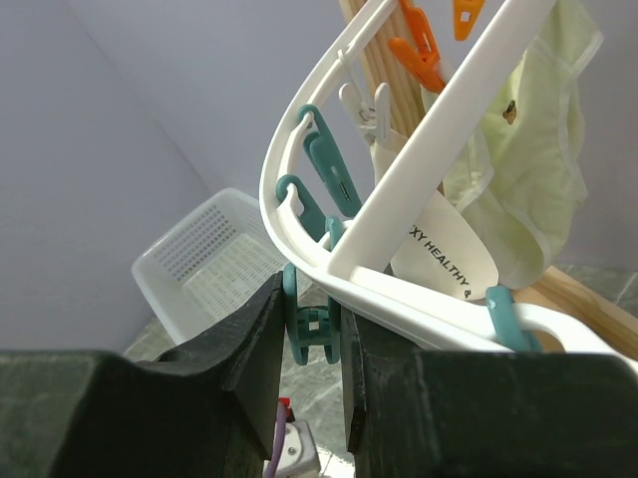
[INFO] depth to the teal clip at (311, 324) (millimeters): 137
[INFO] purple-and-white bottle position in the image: No purple-and-white bottle in this image.
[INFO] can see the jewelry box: No.
